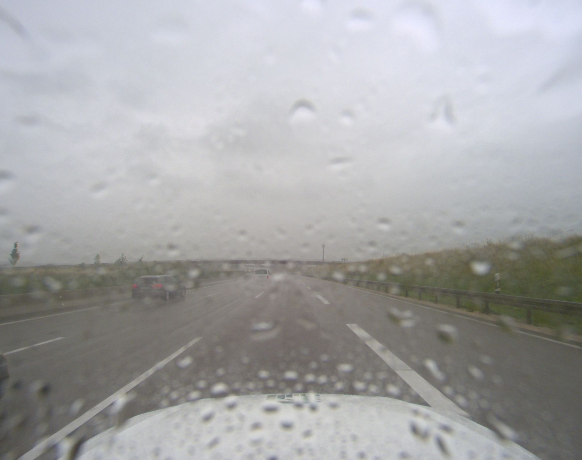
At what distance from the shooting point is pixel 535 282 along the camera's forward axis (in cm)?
1470

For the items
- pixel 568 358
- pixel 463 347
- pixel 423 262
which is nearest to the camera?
pixel 568 358

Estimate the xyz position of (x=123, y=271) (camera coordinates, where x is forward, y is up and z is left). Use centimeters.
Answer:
(2239, -287, 1166)

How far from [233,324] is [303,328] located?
2.16 meters

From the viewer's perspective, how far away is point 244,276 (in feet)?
189

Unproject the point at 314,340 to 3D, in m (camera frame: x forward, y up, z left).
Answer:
(7.00, -2.41, -0.52)

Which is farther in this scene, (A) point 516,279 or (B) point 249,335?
(A) point 516,279

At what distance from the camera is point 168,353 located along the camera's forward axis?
19.6 ft

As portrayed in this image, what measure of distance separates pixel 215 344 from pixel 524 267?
16.9 meters

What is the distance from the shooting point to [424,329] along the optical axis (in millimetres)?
7977

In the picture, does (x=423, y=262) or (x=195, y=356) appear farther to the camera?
(x=423, y=262)

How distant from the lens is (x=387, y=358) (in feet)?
18.1

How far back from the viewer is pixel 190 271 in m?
37.1

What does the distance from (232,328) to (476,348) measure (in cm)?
569

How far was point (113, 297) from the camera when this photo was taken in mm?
15260

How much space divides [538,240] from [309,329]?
17.5 meters

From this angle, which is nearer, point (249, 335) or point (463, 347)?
point (463, 347)

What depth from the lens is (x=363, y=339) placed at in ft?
23.0

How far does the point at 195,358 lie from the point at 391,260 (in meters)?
40.8

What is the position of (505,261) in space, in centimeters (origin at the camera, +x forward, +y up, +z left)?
(1887, -183, -1233)

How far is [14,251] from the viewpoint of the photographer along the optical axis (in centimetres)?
4111

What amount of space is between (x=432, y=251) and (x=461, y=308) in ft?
67.5

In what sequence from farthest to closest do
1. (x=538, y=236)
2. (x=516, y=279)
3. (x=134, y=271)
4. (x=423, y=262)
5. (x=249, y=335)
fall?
(x=423, y=262)
(x=134, y=271)
(x=538, y=236)
(x=516, y=279)
(x=249, y=335)
